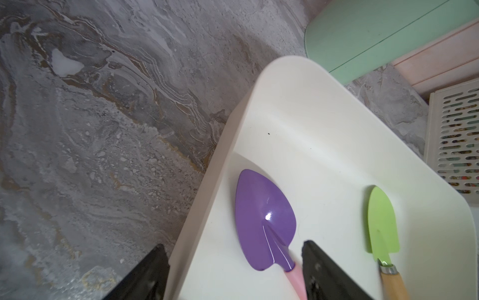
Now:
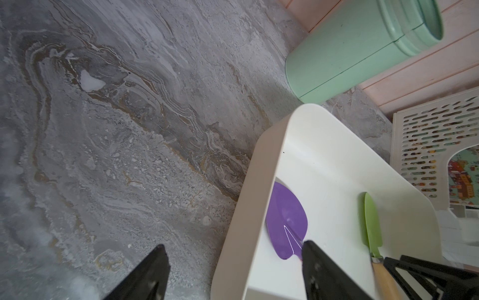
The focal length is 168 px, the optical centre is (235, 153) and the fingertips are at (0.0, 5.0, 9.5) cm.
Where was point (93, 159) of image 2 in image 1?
[73, 160]
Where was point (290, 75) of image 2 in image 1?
[310, 50]
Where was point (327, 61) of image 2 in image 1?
[361, 26]
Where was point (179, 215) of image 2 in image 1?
[179, 223]
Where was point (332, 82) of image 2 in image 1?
[365, 56]
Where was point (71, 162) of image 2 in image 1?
[46, 165]
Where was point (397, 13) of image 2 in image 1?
out of view
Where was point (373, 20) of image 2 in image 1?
out of view
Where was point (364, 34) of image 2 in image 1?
out of view
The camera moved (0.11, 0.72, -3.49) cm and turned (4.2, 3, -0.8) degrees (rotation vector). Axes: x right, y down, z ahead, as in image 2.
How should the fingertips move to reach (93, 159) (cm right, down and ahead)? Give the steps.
In image 1: (73, 160)
Lens distortion: small
Corrected for the turn = (73, 160) rotated by (-4.2, -3, 0.8) degrees = (54, 171)
Parallax in x = 54 - 93 = -39 px
Pixels from centre = 54 - 235 = -181 px
Depth = (focal length * move right - pixels from centre * move ahead) / parallax = (168 * 0.11 - (-181) * (-3.49)) / (-39) = (18.48 - 631.69) / (-39) = -613.21 / (-39) = 15.7 cm
Right of the camera = (x - centre x) * depth / focal length = (93 - 235) * 15.7 / 168 = -13.3 cm
Down from the camera = (y - centre y) * depth / focal length = (159 - 153) * 15.7 / 168 = 0.6 cm
Offset = (right, down, depth) - fingertips = (-13.3, 0.6, 15.7) - (0.0, 5.0, 9.5) = (-13.3, -4.4, 6.2) cm
Would closing now pinch that exact spot? no
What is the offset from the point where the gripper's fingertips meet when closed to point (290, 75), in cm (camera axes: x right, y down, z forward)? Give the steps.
In image 1: (310, 50)
Lens distortion: small
Corrected for the turn = (310, 50) rotated by (-4.2, -3, 0.8) degrees = (298, 69)
Parallax in x = 298 - 290 = 8 px, too small to triangulate
Depth ~ 27.7 cm
Right of the camera ~ 9.1 cm
Down from the camera ~ -12.0 cm
Offset = (right, down, depth) - fingertips = (9.1, -12.0, 27.7) - (0.0, 5.0, 9.5) = (9.1, -17.0, 18.2) cm
Would closing now pinch that exact spot? no
